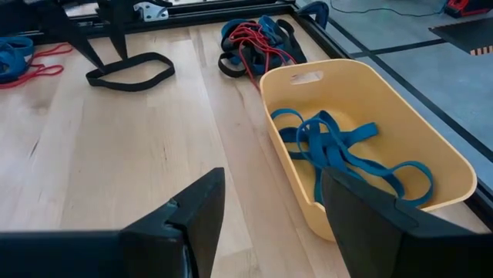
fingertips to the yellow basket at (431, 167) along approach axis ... 12.2 cm
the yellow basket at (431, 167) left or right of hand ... right
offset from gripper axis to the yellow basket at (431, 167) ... right 17.2 cm, then down 5.7 cm
